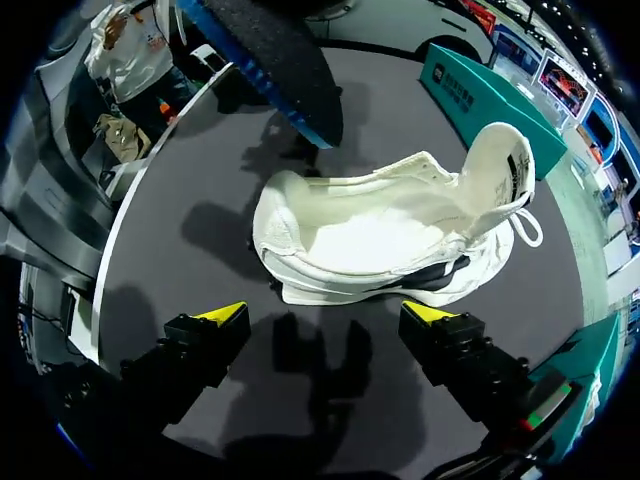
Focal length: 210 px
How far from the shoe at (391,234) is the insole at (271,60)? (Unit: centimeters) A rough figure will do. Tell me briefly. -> Just about 19cm.
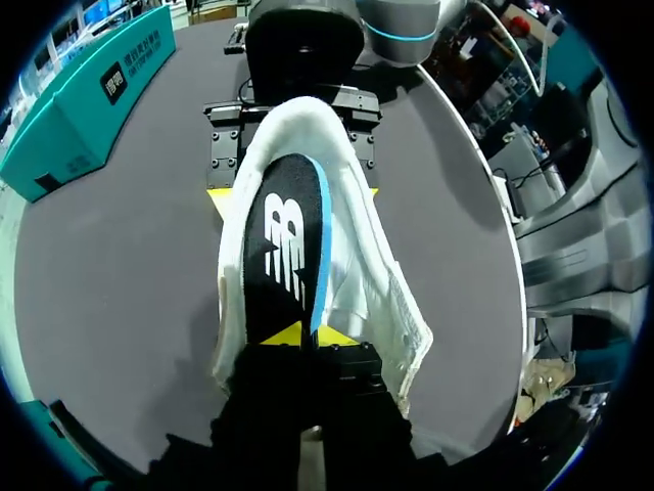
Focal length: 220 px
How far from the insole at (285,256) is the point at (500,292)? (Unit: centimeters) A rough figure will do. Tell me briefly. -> Just about 31cm.
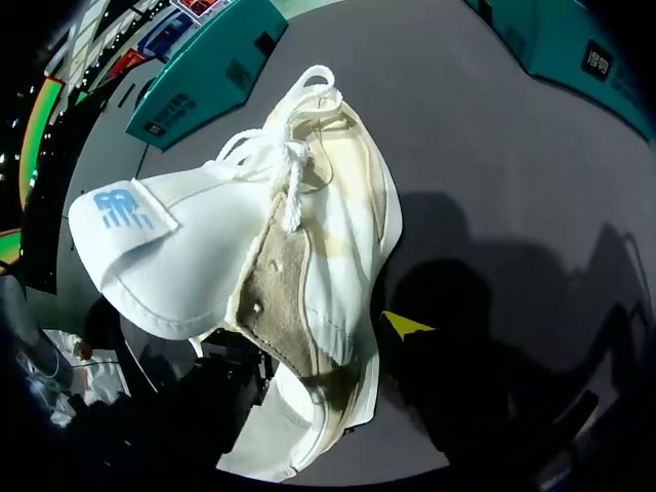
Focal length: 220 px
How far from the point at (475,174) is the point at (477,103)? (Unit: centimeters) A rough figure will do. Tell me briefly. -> Just about 8cm.
